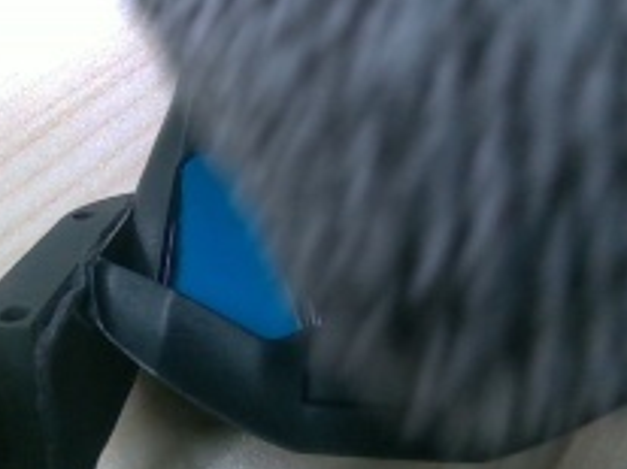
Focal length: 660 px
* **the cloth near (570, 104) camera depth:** 4.9 cm.
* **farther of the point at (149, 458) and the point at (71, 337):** The point at (149, 458).
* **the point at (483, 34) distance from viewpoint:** 5.0 cm.
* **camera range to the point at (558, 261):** 5.2 cm.
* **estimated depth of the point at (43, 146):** 12.2 cm.
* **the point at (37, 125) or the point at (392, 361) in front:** The point at (392, 361).
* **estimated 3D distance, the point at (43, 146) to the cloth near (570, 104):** 10.2 cm.
